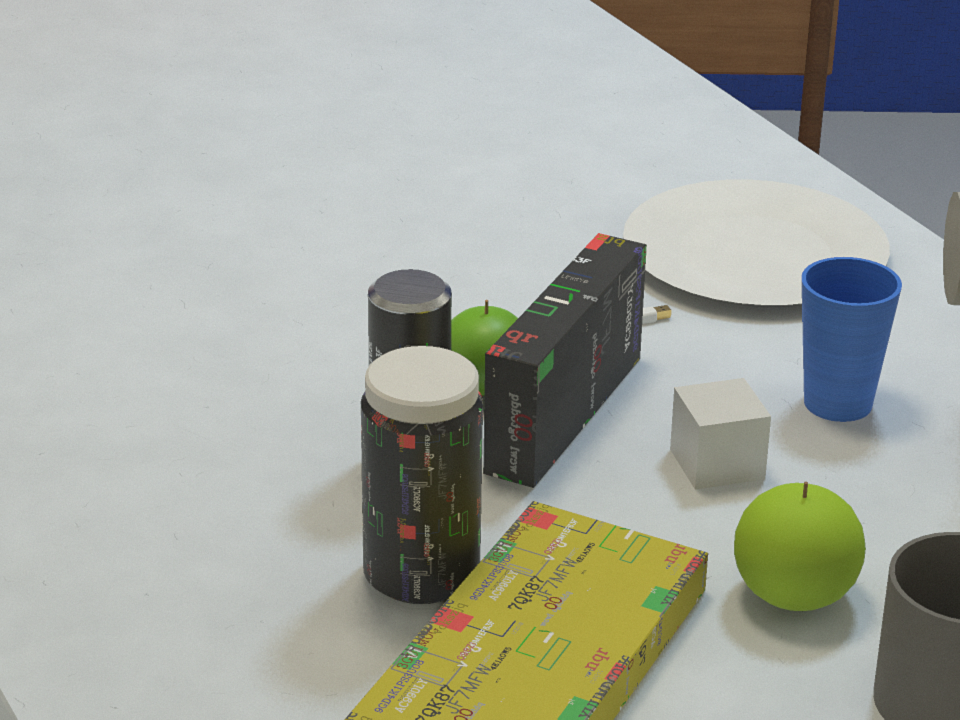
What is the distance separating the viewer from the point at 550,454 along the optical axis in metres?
1.523

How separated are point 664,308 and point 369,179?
1.032 feet

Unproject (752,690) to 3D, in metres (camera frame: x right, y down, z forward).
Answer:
(0.157, 0.190, 1.336)

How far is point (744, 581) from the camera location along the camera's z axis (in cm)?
142.6

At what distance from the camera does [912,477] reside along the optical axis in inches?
60.10

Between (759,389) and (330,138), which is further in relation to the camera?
(330,138)

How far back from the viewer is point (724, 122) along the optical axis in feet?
6.526

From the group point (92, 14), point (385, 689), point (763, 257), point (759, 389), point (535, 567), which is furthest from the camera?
point (92, 14)

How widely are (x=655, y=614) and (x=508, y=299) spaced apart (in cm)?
42.8

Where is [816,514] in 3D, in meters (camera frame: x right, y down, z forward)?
(0.198, 0.091, 1.366)

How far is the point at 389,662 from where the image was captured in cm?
135.4

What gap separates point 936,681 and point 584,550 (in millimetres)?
235

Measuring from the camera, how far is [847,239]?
1789 millimetres

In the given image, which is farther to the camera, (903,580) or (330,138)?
(330,138)

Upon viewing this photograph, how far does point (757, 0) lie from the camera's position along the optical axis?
2.821 m

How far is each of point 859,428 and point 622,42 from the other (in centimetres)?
66.3

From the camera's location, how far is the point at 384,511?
1.368m
